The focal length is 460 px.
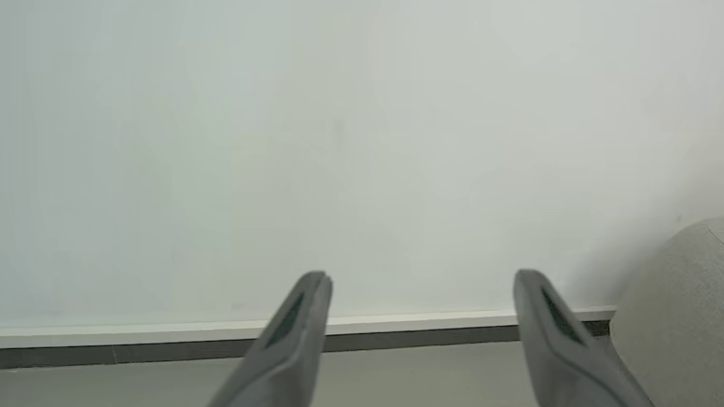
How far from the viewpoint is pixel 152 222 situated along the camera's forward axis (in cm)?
60.1

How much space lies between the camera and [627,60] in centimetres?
56.8

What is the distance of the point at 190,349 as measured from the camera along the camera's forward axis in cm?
70.3

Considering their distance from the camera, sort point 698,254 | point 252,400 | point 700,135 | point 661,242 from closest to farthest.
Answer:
1. point 252,400
2. point 698,254
3. point 700,135
4. point 661,242

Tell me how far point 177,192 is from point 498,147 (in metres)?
0.413

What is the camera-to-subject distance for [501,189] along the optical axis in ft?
2.095

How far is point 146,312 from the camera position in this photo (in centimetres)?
66.6

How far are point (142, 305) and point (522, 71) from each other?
0.600 meters

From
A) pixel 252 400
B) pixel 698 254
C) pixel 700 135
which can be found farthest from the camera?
pixel 700 135

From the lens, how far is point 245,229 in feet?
2.040

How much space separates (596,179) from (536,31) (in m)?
0.245

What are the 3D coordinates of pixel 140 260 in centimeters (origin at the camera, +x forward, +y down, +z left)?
(62.5, 7.7, 28.9)

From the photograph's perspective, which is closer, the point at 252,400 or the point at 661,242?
the point at 252,400

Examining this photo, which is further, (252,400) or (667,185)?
(667,185)

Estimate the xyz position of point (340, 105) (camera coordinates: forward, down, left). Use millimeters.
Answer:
(557, -115, 24)

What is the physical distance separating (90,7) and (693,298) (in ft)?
2.418

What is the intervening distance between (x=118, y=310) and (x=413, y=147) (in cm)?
46.9

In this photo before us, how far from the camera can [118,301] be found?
651 millimetres

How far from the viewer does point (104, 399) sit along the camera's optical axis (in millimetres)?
641

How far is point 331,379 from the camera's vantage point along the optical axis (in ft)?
2.272

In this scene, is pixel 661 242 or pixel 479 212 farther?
pixel 661 242

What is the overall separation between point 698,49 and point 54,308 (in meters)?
0.933

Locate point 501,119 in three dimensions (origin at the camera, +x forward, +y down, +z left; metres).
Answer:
(0.588, -0.110, -0.182)
